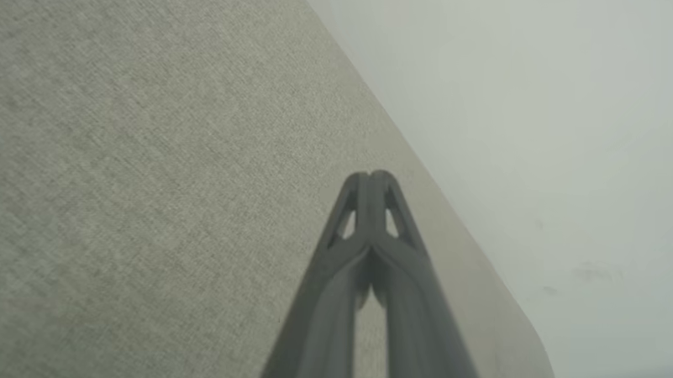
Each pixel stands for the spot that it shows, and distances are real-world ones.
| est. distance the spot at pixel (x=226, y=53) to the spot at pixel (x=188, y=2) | 36 mm |
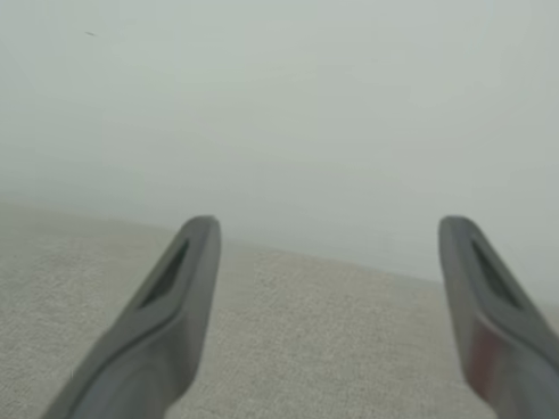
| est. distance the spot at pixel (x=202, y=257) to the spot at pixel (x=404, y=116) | 513 mm |
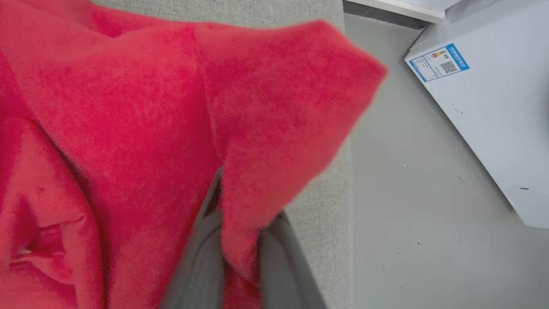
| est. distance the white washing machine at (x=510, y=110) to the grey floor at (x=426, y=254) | 379 mm |
